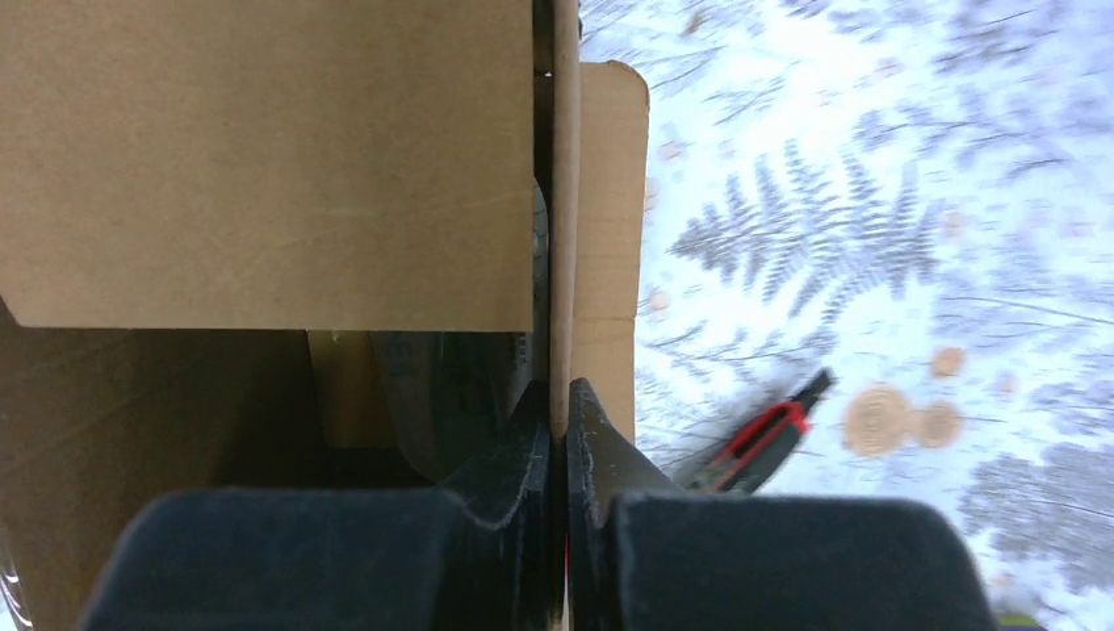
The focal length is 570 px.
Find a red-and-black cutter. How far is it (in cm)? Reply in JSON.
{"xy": [759, 447], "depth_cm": 29.9}
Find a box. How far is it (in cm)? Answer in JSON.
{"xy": [230, 204], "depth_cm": 9.2}
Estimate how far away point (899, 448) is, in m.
0.342
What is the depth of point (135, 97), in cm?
8.8
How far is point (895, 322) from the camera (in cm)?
33.0
